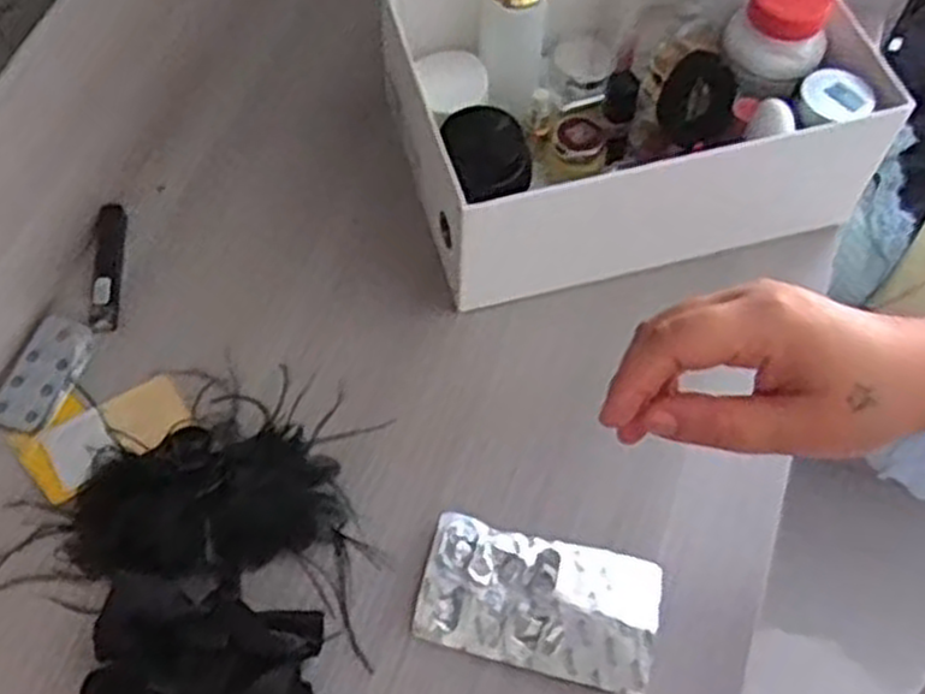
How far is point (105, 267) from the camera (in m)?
0.641
